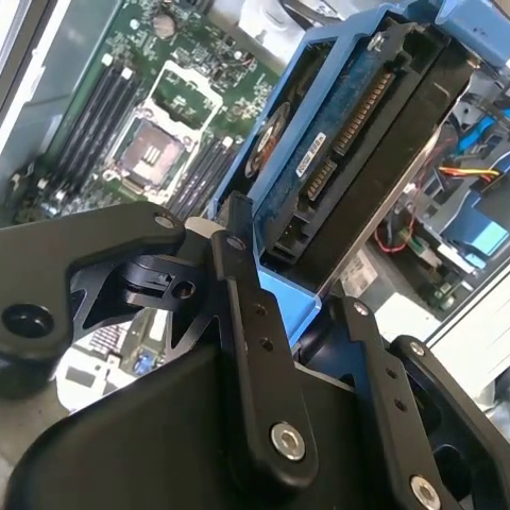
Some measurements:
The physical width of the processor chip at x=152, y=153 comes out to 0.050 m.
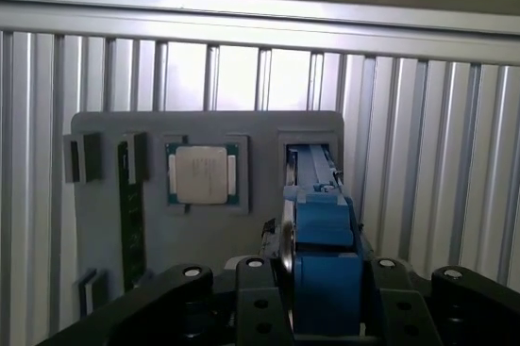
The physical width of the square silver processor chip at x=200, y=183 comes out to 0.042 m.
